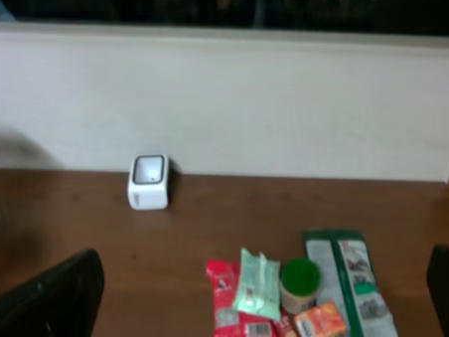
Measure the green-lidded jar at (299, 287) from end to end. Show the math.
True size ~ 9.2 cm
Endpoints: (299, 258), (299, 312)
Size in pixels = 312 - 258 = 54 px
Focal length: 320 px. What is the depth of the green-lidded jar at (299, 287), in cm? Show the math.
Distance = focal length * true size / size in pixels = 320 * 9.2 / 54 = 54.5 cm
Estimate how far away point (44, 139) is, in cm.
82.6
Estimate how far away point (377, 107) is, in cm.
75.9
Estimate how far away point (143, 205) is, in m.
0.767
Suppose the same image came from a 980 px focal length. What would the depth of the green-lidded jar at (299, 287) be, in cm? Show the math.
Distance = focal length * true size / size in pixels = 980 * 9.2 / 54 = 167.0 cm
